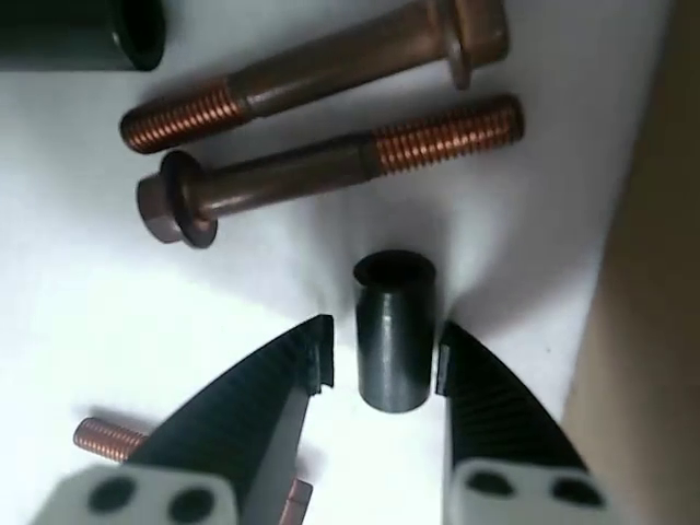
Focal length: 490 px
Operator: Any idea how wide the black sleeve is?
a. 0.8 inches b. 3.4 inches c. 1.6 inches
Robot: a. 0.8 inches
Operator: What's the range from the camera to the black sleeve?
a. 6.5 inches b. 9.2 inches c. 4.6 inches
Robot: c. 4.6 inches
